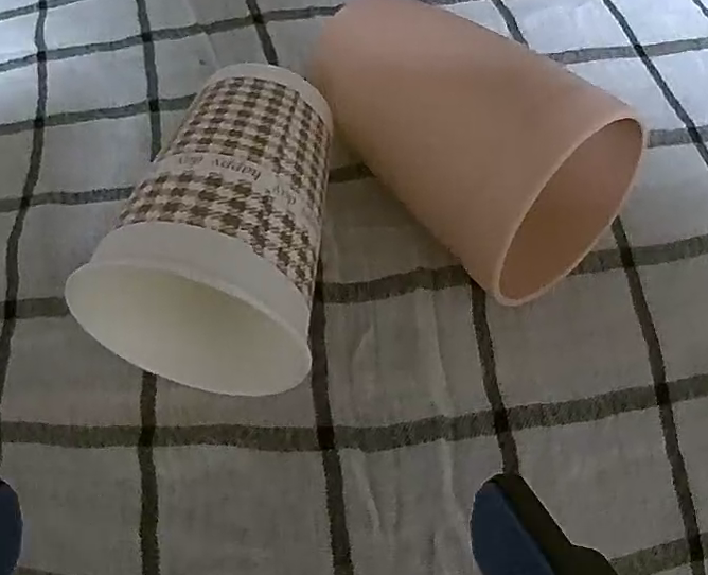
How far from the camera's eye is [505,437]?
19.8 centimetres

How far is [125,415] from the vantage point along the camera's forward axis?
20.7cm

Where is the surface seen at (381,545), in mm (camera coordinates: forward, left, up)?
(184, -10, -76)

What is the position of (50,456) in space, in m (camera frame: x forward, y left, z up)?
(0.200, 0.102, -0.058)

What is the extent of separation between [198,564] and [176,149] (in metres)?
0.126

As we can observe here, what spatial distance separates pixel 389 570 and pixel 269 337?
7.8 centimetres

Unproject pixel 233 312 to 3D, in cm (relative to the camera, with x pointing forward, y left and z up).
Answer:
(16.9, 3.1, -0.7)

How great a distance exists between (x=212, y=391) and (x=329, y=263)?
61mm

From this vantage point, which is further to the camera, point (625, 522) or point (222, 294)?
point (625, 522)

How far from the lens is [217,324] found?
0.583 feet

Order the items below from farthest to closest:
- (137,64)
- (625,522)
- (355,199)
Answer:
(137,64) → (355,199) → (625,522)

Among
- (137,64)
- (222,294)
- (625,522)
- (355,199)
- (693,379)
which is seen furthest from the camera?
(137,64)

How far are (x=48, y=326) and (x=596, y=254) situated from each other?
0.205 metres

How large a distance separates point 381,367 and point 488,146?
3.11 inches

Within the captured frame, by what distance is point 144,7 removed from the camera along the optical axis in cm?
31.4

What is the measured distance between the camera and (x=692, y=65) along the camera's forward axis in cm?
27.4

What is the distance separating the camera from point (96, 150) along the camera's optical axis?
266mm

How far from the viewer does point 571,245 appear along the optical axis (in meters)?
0.221

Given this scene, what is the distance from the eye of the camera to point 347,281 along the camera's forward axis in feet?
0.746

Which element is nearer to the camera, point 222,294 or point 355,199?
point 222,294

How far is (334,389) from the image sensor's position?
208mm

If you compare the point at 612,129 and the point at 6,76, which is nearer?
the point at 612,129

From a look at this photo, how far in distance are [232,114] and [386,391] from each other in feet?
0.325
